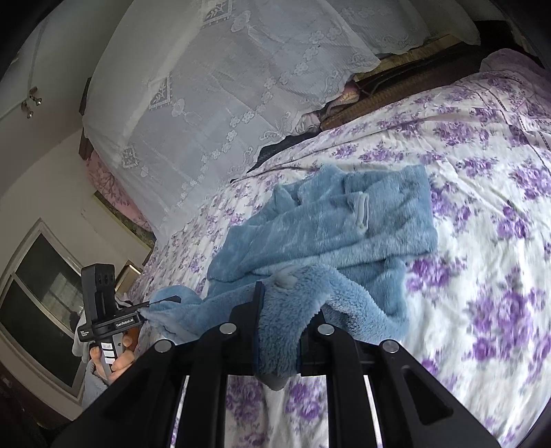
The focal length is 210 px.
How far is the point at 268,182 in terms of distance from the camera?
0.60m

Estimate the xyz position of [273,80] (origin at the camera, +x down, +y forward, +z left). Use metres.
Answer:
(-0.510, 0.571, 0.010)

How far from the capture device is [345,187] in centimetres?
31.5

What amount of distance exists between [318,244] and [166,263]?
816mm

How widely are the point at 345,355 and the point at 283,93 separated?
74.1 centimetres

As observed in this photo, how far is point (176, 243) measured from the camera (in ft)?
3.17

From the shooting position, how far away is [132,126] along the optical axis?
0.79 meters

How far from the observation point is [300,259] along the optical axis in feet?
0.84

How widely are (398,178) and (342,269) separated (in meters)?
0.13

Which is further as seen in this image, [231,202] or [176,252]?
[176,252]

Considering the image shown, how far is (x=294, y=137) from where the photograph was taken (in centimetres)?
73.3

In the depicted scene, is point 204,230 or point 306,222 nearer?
point 306,222

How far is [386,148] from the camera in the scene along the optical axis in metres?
0.32

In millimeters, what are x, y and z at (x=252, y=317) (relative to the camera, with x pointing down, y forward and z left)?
(36, 87, 11)

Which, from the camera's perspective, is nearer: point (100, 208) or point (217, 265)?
point (217, 265)

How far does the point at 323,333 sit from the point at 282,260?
7.95 inches

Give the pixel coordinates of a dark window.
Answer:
(41, 293)

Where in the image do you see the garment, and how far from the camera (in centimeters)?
(327, 227), 25.8 centimeters

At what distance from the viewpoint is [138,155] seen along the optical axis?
906 millimetres
